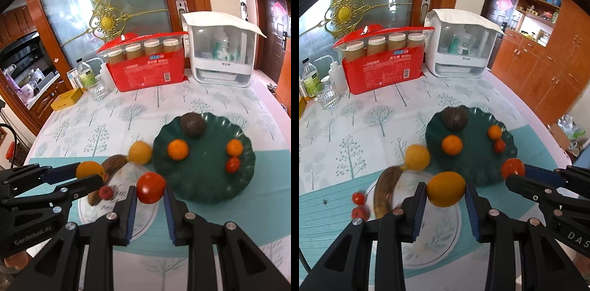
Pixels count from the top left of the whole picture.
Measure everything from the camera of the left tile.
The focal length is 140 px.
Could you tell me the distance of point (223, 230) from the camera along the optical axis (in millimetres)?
61

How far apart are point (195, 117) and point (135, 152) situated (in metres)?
0.156

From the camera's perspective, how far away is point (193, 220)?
0.071 m

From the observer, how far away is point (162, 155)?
0.997ft

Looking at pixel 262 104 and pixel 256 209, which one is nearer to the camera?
pixel 256 209

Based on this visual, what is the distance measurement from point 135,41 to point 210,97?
328 mm

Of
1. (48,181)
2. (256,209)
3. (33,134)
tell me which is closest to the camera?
(48,181)

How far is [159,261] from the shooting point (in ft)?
0.615

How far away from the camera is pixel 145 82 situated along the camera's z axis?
0.511 metres

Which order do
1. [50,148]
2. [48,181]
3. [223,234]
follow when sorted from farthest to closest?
[50,148]
[48,181]
[223,234]

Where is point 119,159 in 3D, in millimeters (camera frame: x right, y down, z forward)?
(-61, 34, 319)

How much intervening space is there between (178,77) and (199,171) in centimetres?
39.4

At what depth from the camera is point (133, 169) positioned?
32.1 centimetres

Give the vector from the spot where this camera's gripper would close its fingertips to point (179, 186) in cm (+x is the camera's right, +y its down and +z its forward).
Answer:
(6.1, 3.5, 12.7)

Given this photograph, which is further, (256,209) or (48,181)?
(256,209)

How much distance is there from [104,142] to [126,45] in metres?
0.351

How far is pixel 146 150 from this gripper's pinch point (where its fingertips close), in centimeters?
17.1

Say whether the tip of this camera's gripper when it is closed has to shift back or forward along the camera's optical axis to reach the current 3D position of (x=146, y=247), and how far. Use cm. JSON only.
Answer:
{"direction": "forward", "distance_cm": 8.4}

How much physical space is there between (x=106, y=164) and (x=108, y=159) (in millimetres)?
12

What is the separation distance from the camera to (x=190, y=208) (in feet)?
0.782

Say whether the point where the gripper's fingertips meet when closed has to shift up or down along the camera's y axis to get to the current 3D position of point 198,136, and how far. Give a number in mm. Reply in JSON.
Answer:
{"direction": "up", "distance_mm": 68}

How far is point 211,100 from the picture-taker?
410 millimetres

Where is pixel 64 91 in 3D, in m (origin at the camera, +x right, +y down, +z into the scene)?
(-1.130, -0.772, 1.551)

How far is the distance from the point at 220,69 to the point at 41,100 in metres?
1.703

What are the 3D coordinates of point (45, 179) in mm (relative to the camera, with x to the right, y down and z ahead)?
(-116, 37, 125)

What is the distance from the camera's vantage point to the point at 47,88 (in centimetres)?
126.3

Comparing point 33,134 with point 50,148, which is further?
point 33,134
